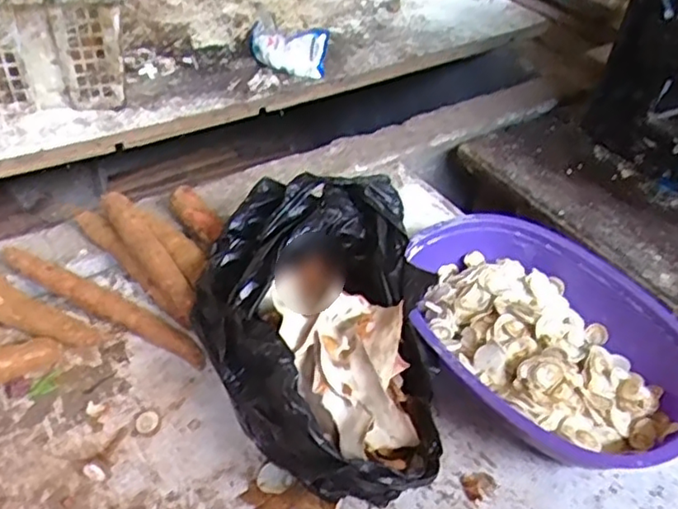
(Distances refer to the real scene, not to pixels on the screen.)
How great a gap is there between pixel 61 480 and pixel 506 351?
395 mm

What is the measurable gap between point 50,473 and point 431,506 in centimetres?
31.2

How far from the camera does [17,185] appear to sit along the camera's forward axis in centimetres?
144.4

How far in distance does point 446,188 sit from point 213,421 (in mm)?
502

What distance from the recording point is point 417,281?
602 millimetres

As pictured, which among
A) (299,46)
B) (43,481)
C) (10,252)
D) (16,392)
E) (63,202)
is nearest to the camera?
(43,481)

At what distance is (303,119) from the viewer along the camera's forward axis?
1520mm

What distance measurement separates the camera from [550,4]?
5.231ft

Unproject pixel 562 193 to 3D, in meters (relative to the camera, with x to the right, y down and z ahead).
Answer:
(0.278, -0.076, 0.810)

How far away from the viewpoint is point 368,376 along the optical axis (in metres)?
0.521

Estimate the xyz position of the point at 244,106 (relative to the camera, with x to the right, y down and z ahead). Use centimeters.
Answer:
(-13.5, -21.2, 93.0)

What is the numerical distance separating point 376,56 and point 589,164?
38.7cm

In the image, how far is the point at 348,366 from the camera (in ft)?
1.749

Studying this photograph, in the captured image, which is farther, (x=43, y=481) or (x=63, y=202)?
(x=63, y=202)

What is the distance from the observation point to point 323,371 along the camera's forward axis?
0.521 metres

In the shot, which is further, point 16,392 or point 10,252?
point 10,252

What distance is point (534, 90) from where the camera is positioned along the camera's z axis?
3.241 feet

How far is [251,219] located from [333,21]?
621 mm

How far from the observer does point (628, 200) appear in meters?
0.813

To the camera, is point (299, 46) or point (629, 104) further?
point (299, 46)

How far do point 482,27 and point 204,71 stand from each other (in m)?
0.485

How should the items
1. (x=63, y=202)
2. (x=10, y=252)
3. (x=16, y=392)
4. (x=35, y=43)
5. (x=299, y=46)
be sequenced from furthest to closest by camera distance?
(x=63, y=202), (x=299, y=46), (x=35, y=43), (x=10, y=252), (x=16, y=392)

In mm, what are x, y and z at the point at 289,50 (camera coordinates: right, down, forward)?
(-73, -302, 967)
